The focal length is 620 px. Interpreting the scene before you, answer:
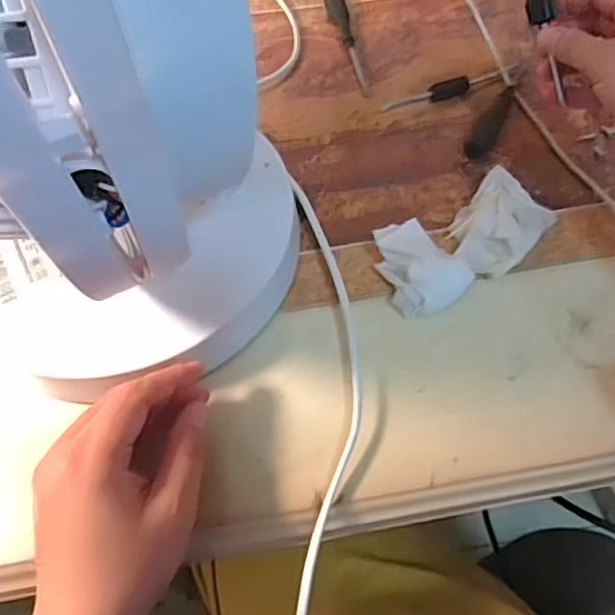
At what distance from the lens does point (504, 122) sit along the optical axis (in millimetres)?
456

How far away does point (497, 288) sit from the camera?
383 mm

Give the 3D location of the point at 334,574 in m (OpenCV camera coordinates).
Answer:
(0.021, 0.195, 0.473)

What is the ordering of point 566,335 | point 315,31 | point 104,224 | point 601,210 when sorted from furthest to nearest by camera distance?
point 315,31
point 601,210
point 566,335
point 104,224

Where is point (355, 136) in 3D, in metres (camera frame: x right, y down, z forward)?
(0.037, -0.129, 0.459)

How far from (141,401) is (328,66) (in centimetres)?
31.7

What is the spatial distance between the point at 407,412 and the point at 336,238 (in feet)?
0.426

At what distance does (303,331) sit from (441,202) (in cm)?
13.4

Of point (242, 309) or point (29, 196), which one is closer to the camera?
point (29, 196)

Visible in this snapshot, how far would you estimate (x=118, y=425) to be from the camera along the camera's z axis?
0.976 ft

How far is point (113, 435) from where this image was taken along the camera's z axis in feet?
0.965

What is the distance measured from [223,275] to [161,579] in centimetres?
15.6

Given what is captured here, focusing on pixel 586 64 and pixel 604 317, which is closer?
pixel 586 64

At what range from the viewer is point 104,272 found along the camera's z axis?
0.258 m

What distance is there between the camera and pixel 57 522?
286 millimetres

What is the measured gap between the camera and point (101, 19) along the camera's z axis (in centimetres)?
18.4

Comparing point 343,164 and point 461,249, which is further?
point 343,164

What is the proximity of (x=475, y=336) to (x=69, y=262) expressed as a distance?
23.3 cm

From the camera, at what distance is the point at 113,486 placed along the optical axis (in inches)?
11.21

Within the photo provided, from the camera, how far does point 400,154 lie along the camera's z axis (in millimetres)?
444

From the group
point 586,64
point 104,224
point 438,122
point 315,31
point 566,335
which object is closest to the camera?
point 104,224

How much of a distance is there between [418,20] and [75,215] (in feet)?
1.325

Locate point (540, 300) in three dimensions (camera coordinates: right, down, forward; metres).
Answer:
(0.146, -0.004, 0.380)
